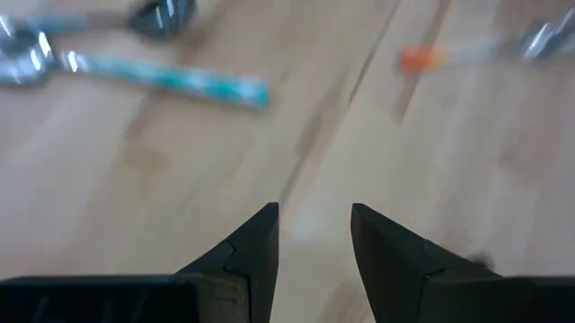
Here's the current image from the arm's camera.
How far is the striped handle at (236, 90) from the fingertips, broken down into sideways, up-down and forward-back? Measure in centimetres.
Move the gripper 4.8 centimeters to the left, 3.5 centimeters up and 11.1 centimeters forward.
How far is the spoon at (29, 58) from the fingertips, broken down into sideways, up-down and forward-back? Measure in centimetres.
I'd say 17.7 centimeters to the left, 5.6 centimeters up and 9.9 centimeters forward.
